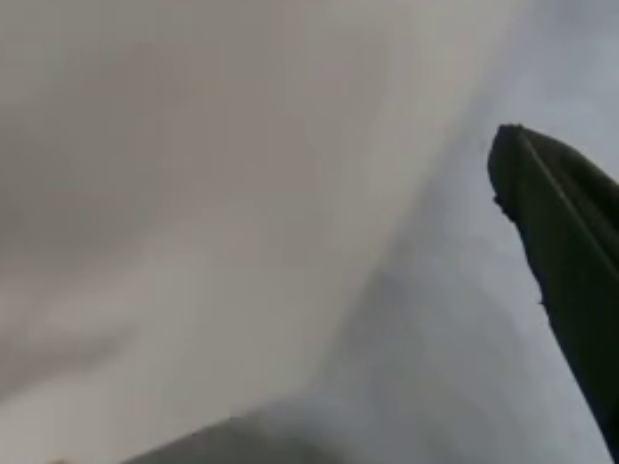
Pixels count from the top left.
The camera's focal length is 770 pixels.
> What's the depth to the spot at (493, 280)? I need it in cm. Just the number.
69.2
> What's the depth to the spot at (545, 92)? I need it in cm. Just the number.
70.2
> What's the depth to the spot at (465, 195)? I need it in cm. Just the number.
69.3
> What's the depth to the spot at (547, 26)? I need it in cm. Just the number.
70.8
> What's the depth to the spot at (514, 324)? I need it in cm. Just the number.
68.4
